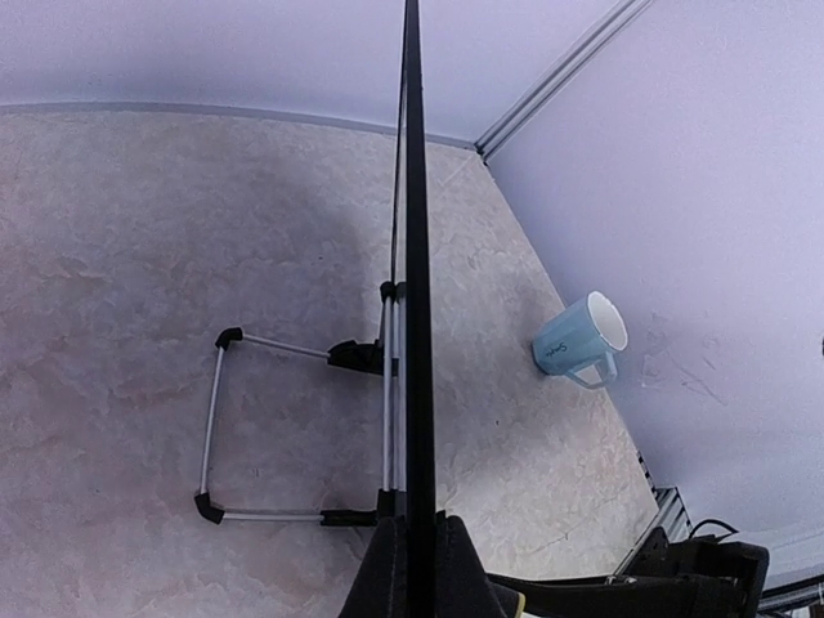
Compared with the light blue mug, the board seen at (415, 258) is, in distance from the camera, closer.
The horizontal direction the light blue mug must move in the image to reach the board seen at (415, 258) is left.
